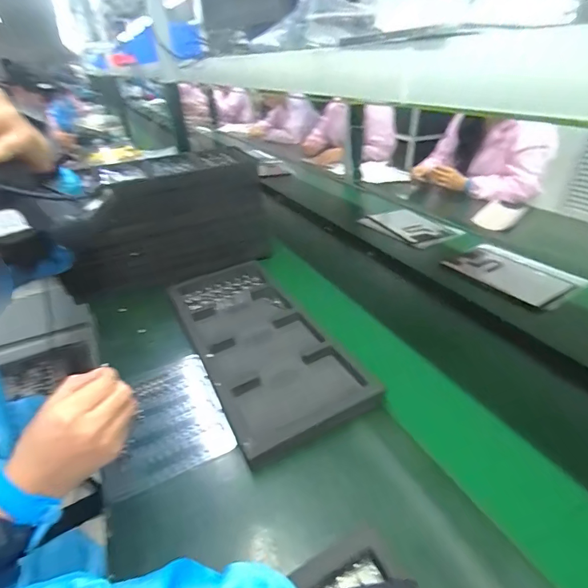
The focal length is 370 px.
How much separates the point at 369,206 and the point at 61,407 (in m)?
1.38

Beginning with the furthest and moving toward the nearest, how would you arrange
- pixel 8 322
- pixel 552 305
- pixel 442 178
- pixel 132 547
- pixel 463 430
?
pixel 442 178 → pixel 8 322 → pixel 552 305 → pixel 463 430 → pixel 132 547

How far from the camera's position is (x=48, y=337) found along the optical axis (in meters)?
1.07

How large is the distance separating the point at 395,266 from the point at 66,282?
80.0 cm

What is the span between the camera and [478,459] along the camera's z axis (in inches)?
21.08

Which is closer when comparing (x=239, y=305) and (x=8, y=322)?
(x=239, y=305)

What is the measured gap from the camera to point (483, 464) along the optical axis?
1.738 feet

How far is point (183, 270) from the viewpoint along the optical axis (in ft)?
3.02

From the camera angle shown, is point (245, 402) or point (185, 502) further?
point (245, 402)

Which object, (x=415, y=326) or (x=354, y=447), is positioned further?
(x=415, y=326)

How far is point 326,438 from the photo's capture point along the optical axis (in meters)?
0.49

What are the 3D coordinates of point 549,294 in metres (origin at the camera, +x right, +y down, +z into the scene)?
(0.555, 0.002, 0.797)

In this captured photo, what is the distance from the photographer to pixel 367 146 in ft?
6.17

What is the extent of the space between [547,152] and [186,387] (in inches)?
55.79

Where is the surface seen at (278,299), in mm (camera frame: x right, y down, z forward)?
(-34, 13, 787)

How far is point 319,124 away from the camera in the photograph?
2336 mm

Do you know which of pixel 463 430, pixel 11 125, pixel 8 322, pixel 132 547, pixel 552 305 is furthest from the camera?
pixel 8 322

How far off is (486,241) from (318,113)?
65.76 inches

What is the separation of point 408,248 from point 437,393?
22.12 inches

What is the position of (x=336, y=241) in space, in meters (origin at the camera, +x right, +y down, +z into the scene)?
(0.130, -0.161, 1.120)

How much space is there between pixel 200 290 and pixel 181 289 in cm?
4.4

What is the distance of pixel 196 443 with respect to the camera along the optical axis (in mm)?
524

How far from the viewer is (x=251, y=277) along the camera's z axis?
88.4 cm
